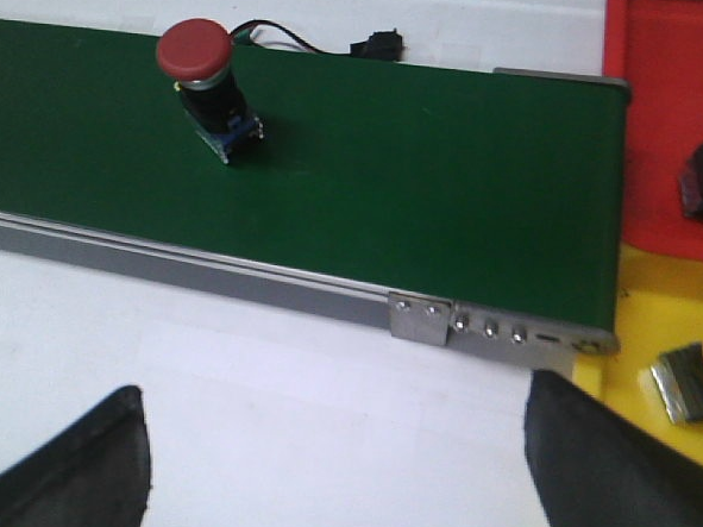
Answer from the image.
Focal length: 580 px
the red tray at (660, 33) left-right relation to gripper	right
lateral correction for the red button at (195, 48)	left
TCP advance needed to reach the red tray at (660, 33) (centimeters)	37.4
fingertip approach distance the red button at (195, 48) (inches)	7.6
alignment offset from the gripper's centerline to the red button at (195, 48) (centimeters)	6.7 to the left, then 6.8 up
